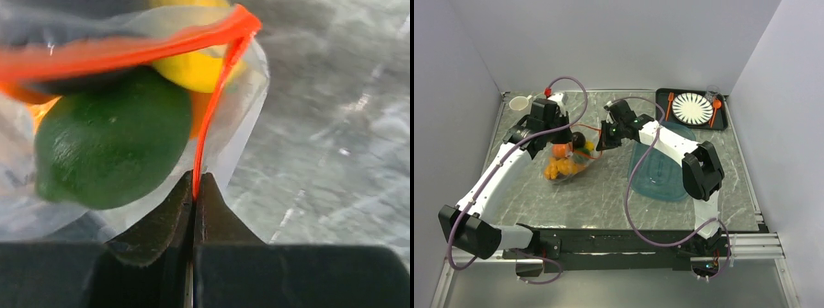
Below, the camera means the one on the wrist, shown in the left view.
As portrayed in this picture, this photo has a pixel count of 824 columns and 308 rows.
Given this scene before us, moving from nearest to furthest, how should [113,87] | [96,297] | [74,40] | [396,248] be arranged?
[96,297], [74,40], [113,87], [396,248]

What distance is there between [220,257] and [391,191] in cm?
22.5

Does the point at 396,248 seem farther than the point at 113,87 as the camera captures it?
Yes

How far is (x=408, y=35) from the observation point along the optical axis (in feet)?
0.620

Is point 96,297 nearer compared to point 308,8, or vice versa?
point 96,297

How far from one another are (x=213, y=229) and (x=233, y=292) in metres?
0.056

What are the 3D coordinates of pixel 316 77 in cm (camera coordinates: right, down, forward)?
(7.2, -5.0, 22.9)

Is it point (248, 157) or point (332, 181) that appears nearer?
point (332, 181)

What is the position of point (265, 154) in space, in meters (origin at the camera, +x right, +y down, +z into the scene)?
(0.046, 0.000, 0.275)

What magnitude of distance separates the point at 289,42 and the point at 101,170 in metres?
0.146

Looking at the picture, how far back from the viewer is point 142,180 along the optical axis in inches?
6.90

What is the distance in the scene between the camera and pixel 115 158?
0.164 m

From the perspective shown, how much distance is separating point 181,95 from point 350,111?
4.32 inches

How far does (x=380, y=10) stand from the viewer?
7.59 inches

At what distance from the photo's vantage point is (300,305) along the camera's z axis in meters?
0.031

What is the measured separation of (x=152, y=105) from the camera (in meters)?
0.173

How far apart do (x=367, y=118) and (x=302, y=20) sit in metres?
0.073

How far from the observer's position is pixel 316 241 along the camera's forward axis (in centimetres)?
27.4

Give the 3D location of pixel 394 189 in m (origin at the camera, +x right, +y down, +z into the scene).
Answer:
(0.119, 0.022, 0.224)

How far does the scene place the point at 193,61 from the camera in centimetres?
16.7

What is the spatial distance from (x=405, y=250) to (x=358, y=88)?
0.362 ft

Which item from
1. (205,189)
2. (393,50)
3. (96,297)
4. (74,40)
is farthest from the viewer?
(393,50)

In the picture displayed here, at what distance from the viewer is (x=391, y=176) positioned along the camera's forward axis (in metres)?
0.222
